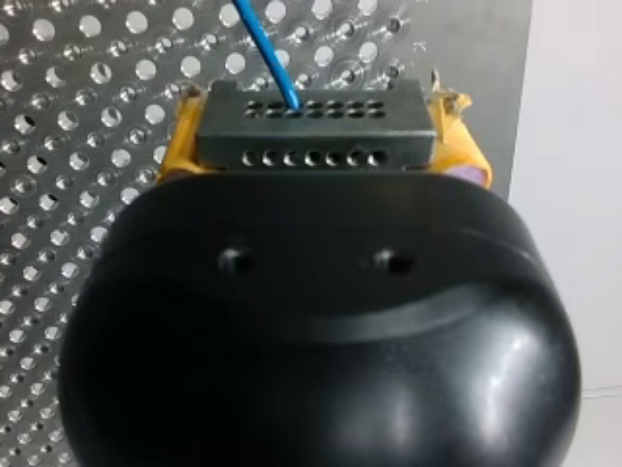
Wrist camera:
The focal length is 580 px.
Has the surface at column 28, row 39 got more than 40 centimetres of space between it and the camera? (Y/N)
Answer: N
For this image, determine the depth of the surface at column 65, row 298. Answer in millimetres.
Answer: Estimated at 295 millimetres.
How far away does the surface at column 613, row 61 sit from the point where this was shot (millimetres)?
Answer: The camera is 521 millimetres from the surface at column 613, row 61.
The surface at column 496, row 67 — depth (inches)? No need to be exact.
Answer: Looks like 11 inches.
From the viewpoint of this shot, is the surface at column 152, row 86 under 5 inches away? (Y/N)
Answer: N
